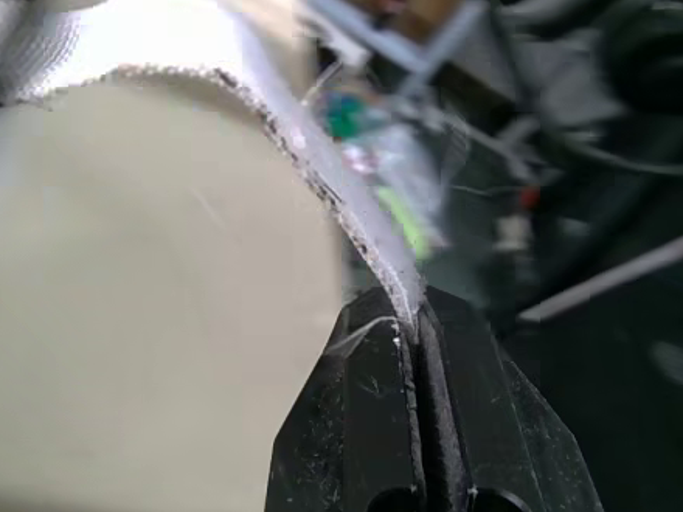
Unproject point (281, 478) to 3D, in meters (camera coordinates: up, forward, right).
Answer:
(-0.023, 0.061, -0.006)

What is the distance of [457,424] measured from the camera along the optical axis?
64 millimetres

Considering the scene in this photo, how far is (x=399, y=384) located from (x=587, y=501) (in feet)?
0.074

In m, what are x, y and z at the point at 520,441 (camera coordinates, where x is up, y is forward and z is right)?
(-0.019, 0.063, 0.019)

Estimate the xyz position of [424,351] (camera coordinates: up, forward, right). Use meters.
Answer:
(-0.012, 0.077, 0.010)

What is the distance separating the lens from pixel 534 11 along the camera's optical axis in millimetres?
224

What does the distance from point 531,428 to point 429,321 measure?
19 mm

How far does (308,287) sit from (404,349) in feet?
0.476

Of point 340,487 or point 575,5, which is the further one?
point 575,5

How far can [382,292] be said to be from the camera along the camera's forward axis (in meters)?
0.087

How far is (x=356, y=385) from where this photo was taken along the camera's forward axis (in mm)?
69

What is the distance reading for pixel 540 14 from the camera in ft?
0.738

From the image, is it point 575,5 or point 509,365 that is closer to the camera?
point 509,365

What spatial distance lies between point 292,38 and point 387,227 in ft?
0.841

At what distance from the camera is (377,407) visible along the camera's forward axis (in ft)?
0.215

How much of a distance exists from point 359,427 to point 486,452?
0.043 feet

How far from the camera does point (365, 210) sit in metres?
0.083

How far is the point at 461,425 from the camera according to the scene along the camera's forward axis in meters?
0.063

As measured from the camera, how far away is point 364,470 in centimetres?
5.9
